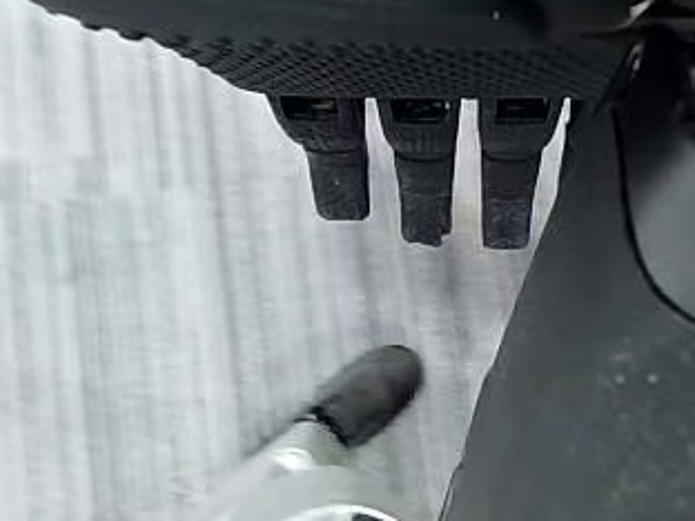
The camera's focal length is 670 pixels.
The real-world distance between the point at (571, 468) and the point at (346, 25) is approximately 0.046 m.
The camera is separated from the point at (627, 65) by 0.058 m.
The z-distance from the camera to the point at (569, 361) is 0.060 m.
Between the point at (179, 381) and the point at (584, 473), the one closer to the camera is the point at (584, 473).
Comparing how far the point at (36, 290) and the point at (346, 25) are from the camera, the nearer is the point at (346, 25).
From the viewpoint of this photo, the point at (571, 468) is 0.062 m away.
